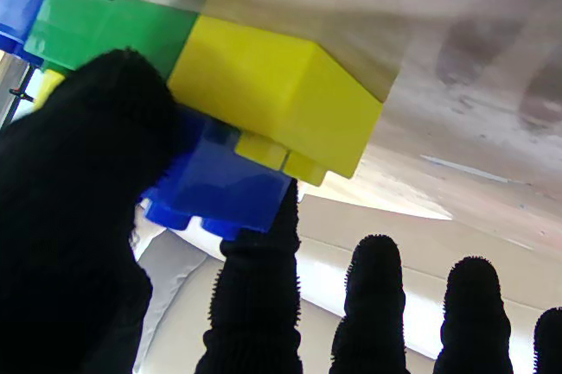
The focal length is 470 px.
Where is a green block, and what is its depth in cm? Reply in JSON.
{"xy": [90, 25], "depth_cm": 11.3}
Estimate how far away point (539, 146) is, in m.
0.091
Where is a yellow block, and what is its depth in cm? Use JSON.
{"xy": [255, 77], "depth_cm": 8.2}
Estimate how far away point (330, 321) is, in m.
0.569
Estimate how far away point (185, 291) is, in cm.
71.3
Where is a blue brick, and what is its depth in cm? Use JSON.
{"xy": [217, 187], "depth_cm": 8.8}
